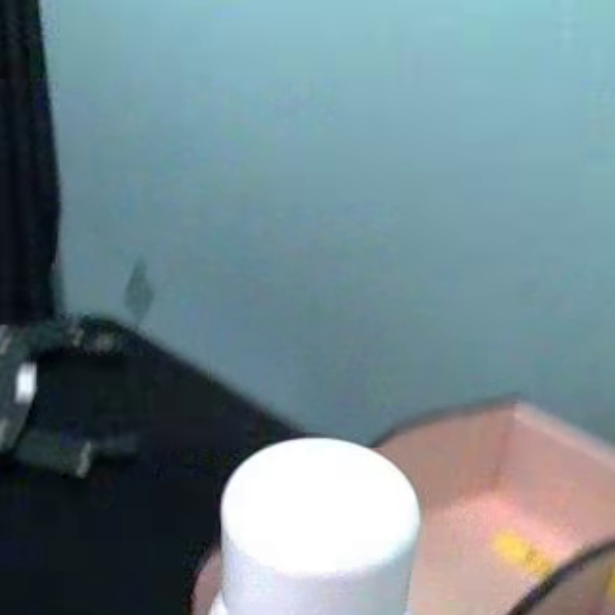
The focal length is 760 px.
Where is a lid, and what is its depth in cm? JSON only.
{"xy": [319, 514], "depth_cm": 12.0}
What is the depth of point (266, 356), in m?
0.694
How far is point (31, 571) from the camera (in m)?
0.466
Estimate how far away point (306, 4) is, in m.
0.552
